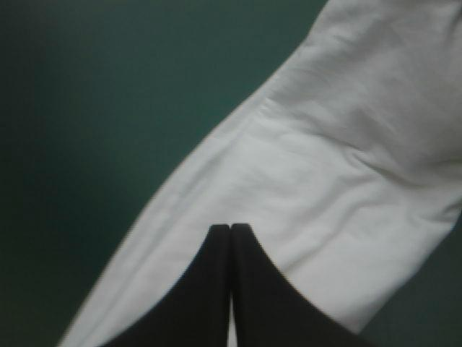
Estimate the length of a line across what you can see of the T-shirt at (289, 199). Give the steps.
Real span ≈ 16.8 cm
Opposite edges: (213, 130), (392, 293)
Apparent span = √((392 - 213)² + (293 - 130)²) = 242 px
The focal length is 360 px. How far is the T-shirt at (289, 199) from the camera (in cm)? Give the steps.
Distance from the camera = focal length × real span / apparent span = 360 × 16.8 / 242 = 25.0 cm
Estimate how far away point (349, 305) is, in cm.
22.7
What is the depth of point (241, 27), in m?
0.312
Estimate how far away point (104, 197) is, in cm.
28.0
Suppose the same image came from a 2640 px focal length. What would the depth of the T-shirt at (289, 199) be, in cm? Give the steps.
Distance from the camera = focal length × real span / apparent span = 2640 × 16.8 / 242 = 183.3 cm
